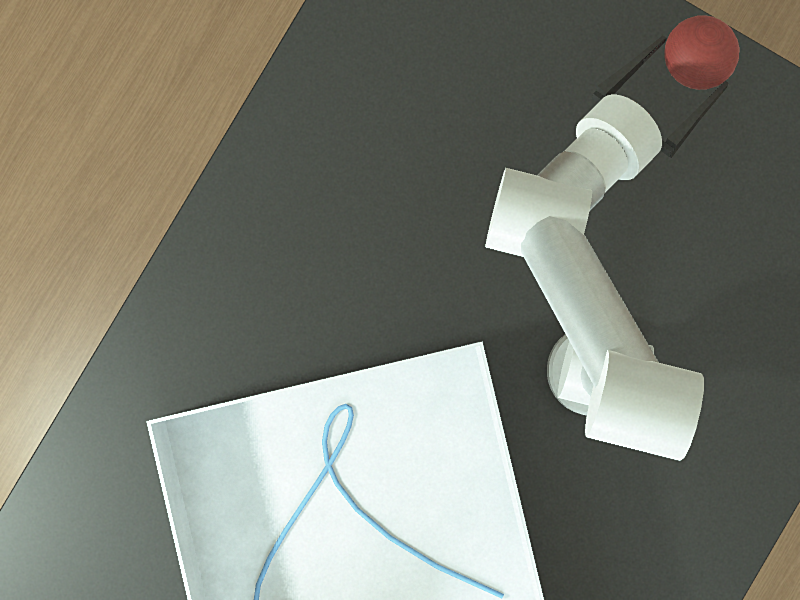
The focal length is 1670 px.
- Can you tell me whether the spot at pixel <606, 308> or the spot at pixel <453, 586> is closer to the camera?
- The spot at pixel <606, 308>
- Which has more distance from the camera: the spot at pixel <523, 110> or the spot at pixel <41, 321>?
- The spot at pixel <41, 321>
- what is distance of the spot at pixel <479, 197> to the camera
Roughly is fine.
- 2.1 m
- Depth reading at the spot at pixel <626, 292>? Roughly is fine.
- 2.1 m
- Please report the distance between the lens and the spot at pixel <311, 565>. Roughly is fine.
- 2.0 m
